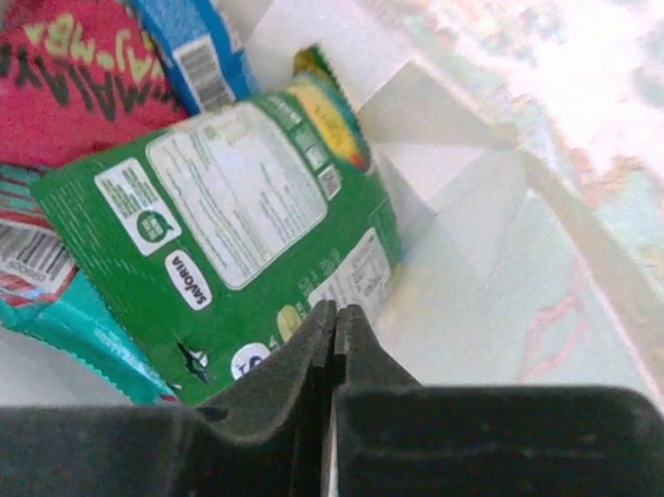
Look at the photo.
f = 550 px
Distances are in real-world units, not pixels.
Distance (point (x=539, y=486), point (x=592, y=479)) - 0.3 centimetres
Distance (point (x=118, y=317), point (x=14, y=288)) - 3.6 centimetres
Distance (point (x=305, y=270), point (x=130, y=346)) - 7.5 centimetres
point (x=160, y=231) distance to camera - 19.3 centimetres
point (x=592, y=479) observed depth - 3.0 centimetres
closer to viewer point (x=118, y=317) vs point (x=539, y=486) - Point (x=539, y=486)
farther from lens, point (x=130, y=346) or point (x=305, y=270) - Point (x=305, y=270)
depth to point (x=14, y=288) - 18.4 centimetres
